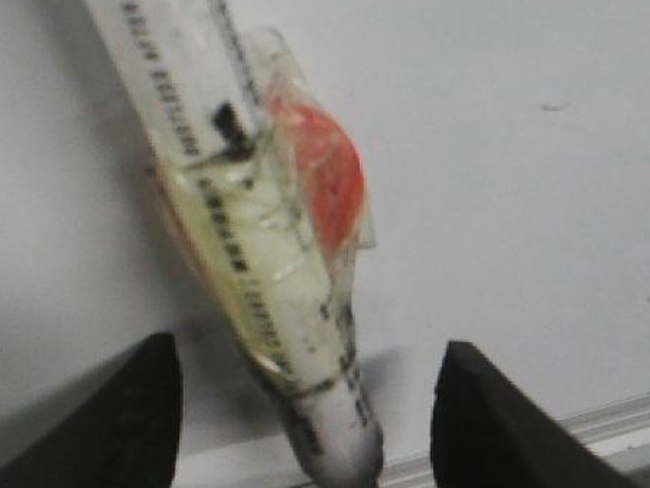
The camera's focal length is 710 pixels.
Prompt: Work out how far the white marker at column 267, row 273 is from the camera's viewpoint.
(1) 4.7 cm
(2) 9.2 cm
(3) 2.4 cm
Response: 2

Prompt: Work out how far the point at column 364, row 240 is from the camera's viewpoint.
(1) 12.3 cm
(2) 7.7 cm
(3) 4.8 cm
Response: 1

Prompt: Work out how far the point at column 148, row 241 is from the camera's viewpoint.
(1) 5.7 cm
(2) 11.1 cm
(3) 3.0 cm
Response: 2

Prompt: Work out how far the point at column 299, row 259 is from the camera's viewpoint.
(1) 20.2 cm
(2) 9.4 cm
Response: 2

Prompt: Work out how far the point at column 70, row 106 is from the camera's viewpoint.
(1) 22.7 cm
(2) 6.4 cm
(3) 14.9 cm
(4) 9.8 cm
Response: 4

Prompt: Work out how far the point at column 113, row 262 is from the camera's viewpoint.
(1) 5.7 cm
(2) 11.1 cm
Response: 2

